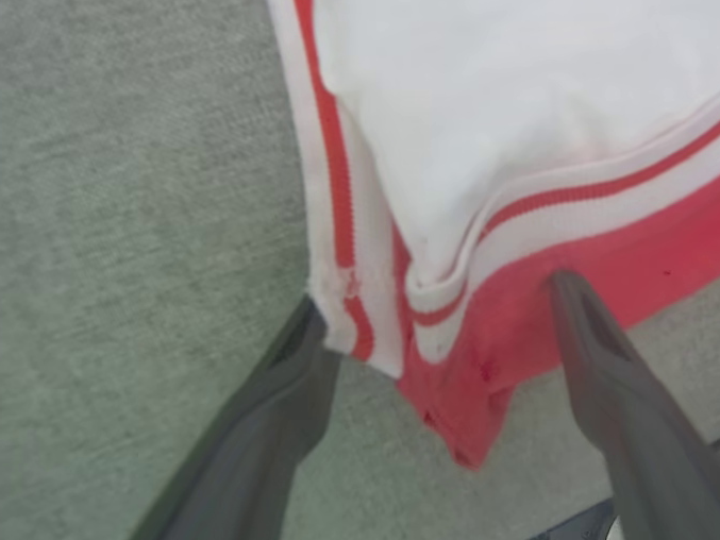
> Depth to the spot at (28, 286), please.
[a] 404 mm [b] 111 mm [c] 212 mm
b
> Guess how far the spot at (170, 147) is from the lens.
[a] 53 mm [b] 13 mm [c] 109 mm [d] 26 mm
c
> What's the camera depth reading for the spot at (76, 208)?
[a] 110 mm [b] 173 mm [c] 271 mm
a
> distance the spot at (28, 286) and the spot at (76, 208)
[a] 80 mm [b] 47 mm [c] 28 mm [d] 17 mm
d
> Judging from the image, how far is the spot at (110, 206) from the spot at (170, 147), in mm?
16 mm
> how far away is the spot at (121, 116) from the camera in this shot
[a] 167 mm [b] 108 mm
b
> Between the spot at (121, 116) and the spot at (36, 249), how far is it?
[a] 14 mm [b] 3 mm [c] 29 mm [d] 7 mm
c
